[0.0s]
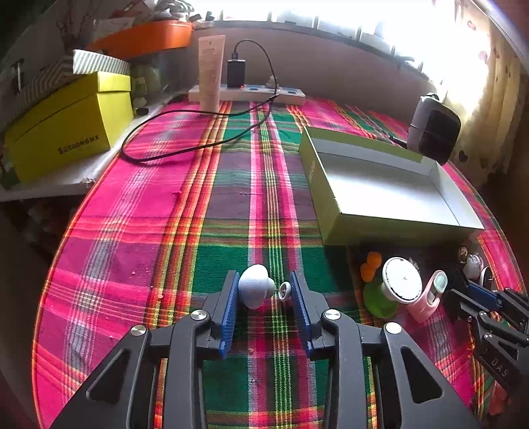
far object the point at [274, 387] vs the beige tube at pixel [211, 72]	The beige tube at pixel [211, 72]
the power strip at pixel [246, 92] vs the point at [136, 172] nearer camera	The point at [136, 172]
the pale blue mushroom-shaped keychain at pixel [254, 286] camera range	10.6 cm
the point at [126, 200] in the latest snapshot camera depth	16.6 cm
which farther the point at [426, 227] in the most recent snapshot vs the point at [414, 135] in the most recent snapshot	The point at [414, 135] in the most recent snapshot
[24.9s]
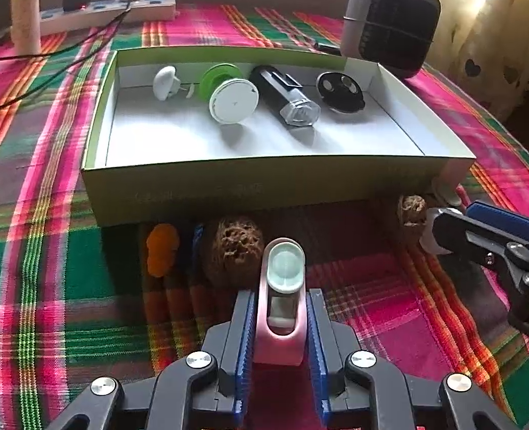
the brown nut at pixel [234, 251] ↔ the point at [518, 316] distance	10.5 cm
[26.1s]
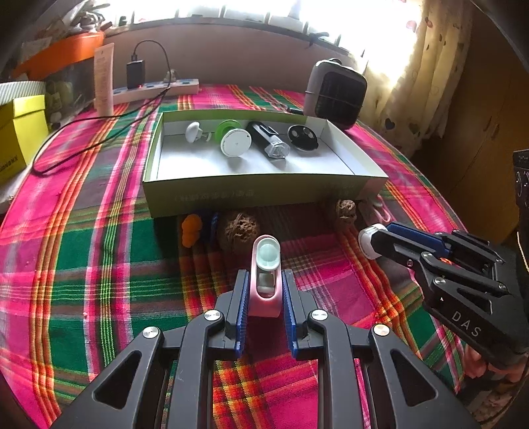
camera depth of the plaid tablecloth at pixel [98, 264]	10.9 cm
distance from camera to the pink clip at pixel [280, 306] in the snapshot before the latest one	10.9 cm
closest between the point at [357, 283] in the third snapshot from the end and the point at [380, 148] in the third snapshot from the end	The point at [357, 283] in the third snapshot from the end
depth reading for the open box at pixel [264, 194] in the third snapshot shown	16.1 cm
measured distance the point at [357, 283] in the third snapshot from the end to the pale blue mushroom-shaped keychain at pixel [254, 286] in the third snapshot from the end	8.0 cm
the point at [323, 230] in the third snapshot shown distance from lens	17.3 cm
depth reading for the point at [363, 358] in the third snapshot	6.1 cm
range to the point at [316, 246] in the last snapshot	16.0 cm
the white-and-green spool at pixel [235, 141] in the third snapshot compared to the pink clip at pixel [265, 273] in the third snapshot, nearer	The pink clip
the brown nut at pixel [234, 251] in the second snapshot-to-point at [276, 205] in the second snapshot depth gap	4.2 cm
